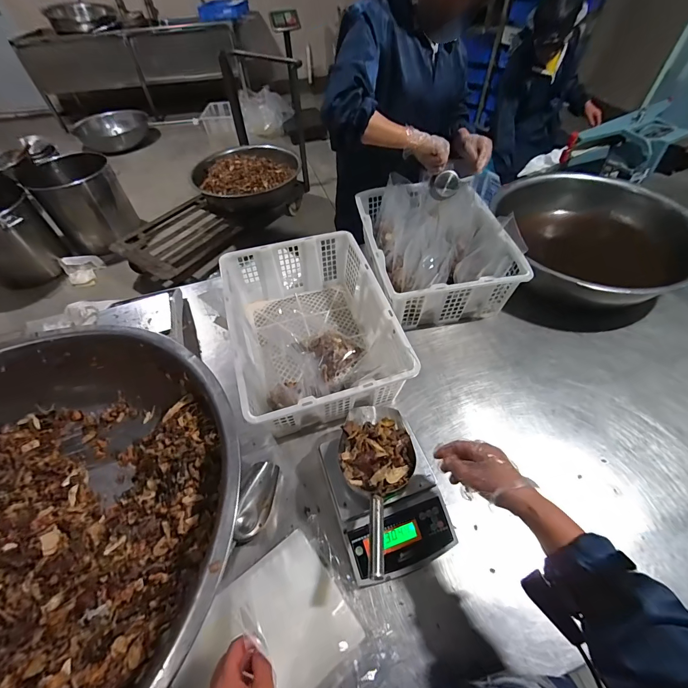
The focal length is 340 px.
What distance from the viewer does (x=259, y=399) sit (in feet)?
2.39

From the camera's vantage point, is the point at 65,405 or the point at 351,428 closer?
the point at 351,428

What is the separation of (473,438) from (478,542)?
211 mm

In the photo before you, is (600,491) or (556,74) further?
(556,74)

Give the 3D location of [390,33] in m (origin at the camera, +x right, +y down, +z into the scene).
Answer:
(0.123, -0.816, 0.888)

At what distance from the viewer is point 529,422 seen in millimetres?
761

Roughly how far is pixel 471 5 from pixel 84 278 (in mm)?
2621

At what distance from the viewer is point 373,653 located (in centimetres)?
53.1

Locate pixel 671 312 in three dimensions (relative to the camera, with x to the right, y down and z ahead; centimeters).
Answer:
(90.2, -8.5, 93.0)

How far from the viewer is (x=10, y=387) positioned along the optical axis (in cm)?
73.8

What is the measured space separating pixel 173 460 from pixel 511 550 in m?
0.62

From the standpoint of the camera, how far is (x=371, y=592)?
579 mm

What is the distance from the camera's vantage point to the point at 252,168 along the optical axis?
2.43 metres

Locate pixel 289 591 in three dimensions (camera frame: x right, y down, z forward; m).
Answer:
(-0.092, 0.419, 0.573)

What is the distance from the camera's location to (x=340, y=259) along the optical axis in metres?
0.98

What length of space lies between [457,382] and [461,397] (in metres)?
0.04

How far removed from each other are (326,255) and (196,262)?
1.47m

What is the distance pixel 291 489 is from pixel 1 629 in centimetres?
48.5

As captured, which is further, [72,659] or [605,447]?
[605,447]

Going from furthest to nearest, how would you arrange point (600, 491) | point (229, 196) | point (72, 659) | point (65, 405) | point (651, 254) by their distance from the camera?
1. point (229, 196)
2. point (651, 254)
3. point (65, 405)
4. point (600, 491)
5. point (72, 659)

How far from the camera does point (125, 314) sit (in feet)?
2.89

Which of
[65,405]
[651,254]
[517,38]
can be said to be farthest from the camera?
[517,38]

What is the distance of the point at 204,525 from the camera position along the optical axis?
0.61 metres
